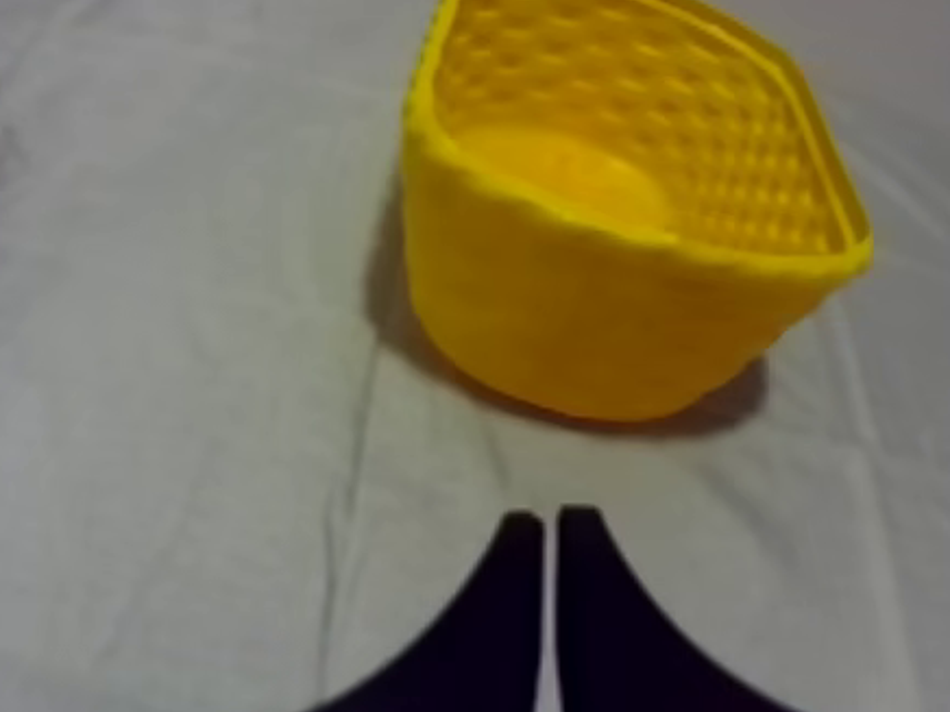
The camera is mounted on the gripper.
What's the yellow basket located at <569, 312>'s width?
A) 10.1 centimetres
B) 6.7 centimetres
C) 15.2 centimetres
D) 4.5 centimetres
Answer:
C) 15.2 centimetres
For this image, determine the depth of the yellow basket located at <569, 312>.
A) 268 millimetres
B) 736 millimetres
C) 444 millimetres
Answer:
A) 268 millimetres
